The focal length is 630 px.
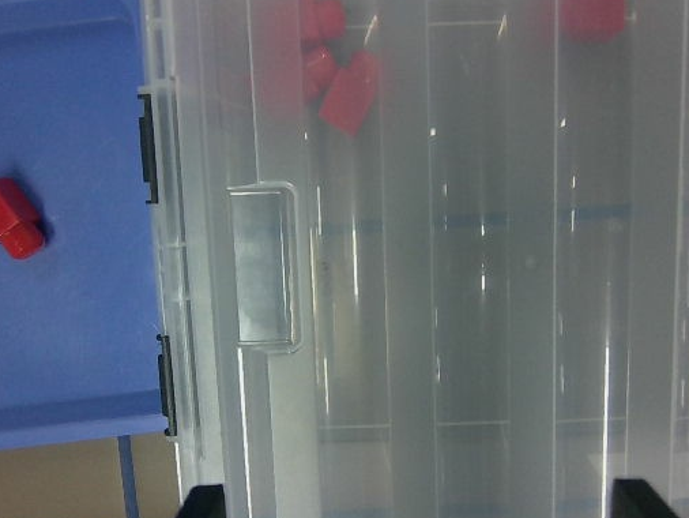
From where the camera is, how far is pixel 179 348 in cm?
31.8

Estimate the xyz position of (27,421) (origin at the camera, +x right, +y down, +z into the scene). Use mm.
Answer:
(-245, 126, 495)

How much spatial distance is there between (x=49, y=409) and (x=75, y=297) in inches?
3.61

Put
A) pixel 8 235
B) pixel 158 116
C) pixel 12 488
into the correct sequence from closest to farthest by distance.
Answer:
pixel 158 116 < pixel 8 235 < pixel 12 488

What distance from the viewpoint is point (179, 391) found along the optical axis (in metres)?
0.32

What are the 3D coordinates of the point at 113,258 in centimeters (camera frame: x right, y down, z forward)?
(-17.7, 0.0, 49.1)

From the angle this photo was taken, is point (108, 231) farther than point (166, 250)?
Yes

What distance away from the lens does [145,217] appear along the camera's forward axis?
0.49 m

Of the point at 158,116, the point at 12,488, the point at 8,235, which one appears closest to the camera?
the point at 158,116

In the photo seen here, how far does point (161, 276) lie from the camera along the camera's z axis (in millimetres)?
320

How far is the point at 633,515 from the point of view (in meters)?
0.13

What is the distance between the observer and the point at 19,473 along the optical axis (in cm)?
51.7

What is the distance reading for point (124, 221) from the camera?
0.49 meters

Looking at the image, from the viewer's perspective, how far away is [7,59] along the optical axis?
0.47 meters

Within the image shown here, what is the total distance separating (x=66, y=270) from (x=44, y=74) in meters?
0.15

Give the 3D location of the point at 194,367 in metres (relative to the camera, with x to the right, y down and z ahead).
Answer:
(-0.076, 0.055, 0.322)

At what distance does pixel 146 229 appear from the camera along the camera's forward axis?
0.49 meters

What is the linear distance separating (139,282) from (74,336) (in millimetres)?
68

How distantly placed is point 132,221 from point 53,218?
60mm

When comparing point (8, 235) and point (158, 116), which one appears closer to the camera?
point (158, 116)

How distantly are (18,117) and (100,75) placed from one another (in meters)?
0.07

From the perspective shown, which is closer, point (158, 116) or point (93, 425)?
point (158, 116)

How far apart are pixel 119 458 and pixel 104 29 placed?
0.33 meters
